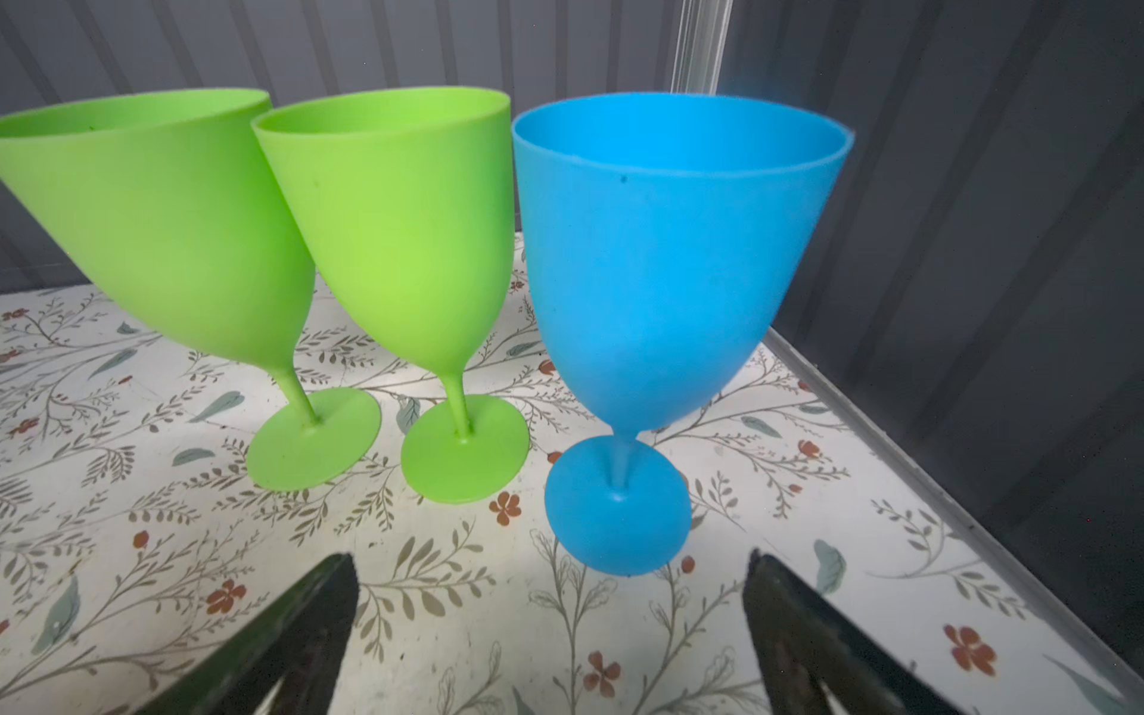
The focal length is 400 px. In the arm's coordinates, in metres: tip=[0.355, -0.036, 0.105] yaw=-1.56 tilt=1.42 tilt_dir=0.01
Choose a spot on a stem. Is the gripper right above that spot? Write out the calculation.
Stem: at (454, 391)
Spot straight below the gripper: (556, 711)
Offset right in the image ≈ -0.052 m
Offset up in the image ≈ 0.108 m
Image right, in the arm's axes = (cos(yaw), sin(yaw)) = (cos(-1.56), sin(-1.56)) = (0.011, -1.000)
Image up, in the arm's axes = (-sin(yaw), cos(yaw)) = (1.000, 0.011)
Move = offset right * image right + offset up * image up = -0.052 * (0.011, -1.000) + 0.108 * (1.000, 0.011) = (0.107, 0.053) m
Target = tip + move = (0.355, -0.036) + (0.107, 0.053) = (0.462, 0.017) m
Distance to move = sqrt(0.107^2 + 0.053^2) = 0.119 m
Lined up (within 0.02 m)? 0.119 >= 0.02, so no
